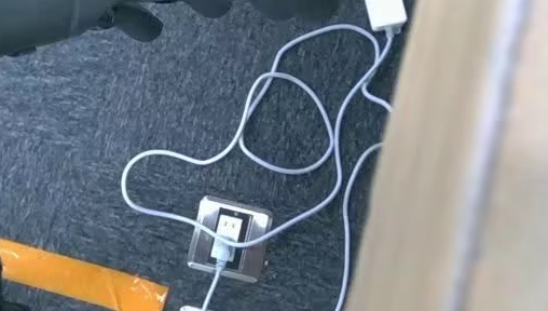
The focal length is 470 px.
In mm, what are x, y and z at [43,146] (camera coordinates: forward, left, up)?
(760, 397, 16)

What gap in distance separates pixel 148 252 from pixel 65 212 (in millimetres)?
158

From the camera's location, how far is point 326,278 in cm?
79.4

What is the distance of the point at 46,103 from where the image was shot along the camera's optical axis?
2.523 feet

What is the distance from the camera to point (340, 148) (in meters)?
0.829

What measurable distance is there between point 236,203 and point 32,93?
40.3 centimetres

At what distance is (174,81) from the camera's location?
80.3 cm

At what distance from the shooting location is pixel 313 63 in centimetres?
84.4

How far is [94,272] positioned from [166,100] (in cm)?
31.8

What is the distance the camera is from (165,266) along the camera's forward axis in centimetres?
76.6

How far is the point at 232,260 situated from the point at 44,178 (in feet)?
1.148

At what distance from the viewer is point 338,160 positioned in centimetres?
82.3

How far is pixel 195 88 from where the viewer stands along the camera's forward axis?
80.8 centimetres

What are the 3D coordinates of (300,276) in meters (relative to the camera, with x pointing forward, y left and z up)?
(0.789, -0.042, -0.205)

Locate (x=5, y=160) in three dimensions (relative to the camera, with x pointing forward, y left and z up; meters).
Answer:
(0.750, 0.461, -0.008)

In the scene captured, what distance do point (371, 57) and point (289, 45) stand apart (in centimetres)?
14.9

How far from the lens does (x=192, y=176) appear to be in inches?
31.05

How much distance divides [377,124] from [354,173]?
0.096 meters
